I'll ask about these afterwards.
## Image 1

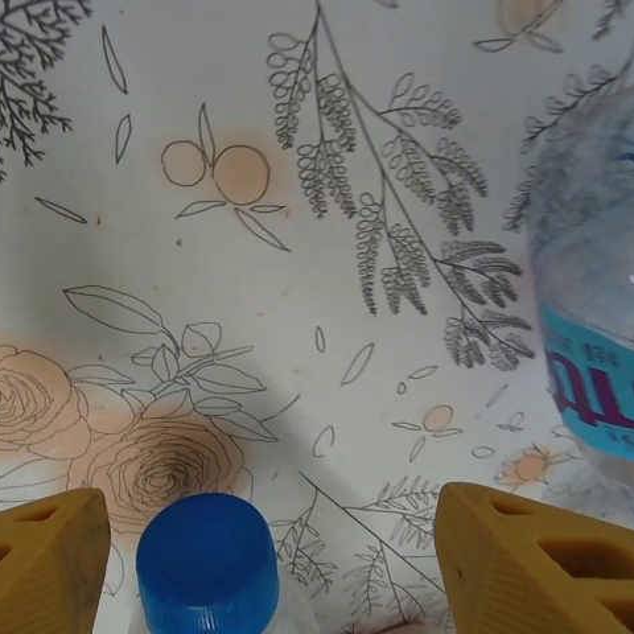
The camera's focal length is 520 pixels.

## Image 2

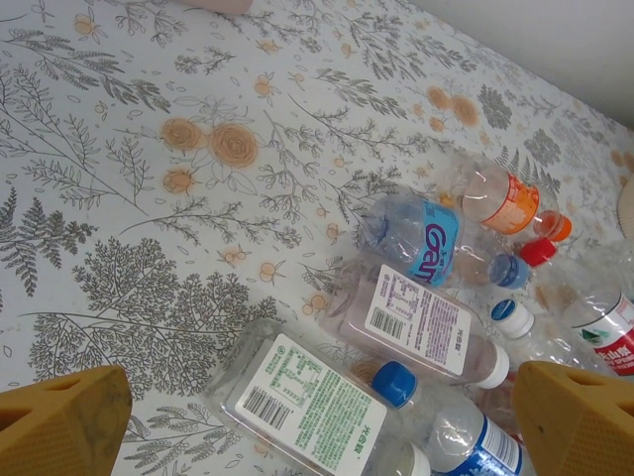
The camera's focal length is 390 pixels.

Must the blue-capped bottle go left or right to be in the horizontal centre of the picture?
Left
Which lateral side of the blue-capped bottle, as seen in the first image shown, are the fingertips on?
Right
